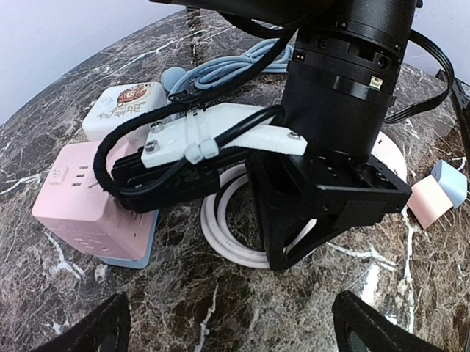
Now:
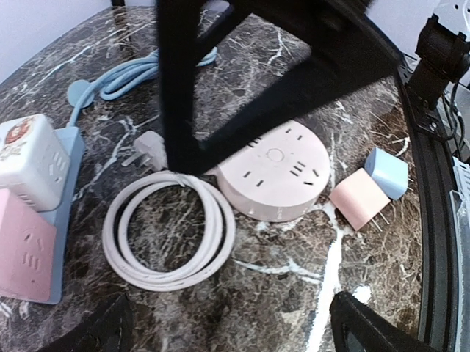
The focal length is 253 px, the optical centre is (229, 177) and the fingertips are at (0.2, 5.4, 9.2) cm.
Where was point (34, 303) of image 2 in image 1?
[114, 267]
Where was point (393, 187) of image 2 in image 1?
[455, 195]
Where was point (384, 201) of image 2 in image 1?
[448, 205]
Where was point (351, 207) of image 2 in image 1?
[422, 207]
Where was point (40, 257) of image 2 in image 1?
[143, 214]
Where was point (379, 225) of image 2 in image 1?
[441, 228]
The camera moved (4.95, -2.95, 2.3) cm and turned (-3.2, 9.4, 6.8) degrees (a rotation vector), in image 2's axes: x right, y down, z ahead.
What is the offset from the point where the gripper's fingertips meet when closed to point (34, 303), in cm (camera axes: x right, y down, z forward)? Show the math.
In image 1: (114, 267)
Lens distortion: too large to triangulate
Depth ≈ 15.0 cm
Right of the camera ≈ -16.6 cm
Down from the camera ≈ 10.8 cm
Offset = (right, down, depth) − fingertips = (-16.6, 10.8, 15.0) − (0.2, 5.4, 9.2) = (-16.8, 5.4, 5.8) cm
Between the fingers? no
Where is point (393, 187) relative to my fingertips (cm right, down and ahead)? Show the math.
In image 1: (455, 195)
Lens distortion: too large to triangulate
Depth ≈ 21.0 cm
Right of the camera ≈ 16.1 cm
Down from the camera ≈ 1.0 cm
Offset = (right, down, depth) − fingertips = (16.1, 1.0, 21.0) − (0.2, 5.4, 9.2) = (15.9, -4.4, 11.8) cm
Between the fingers? no
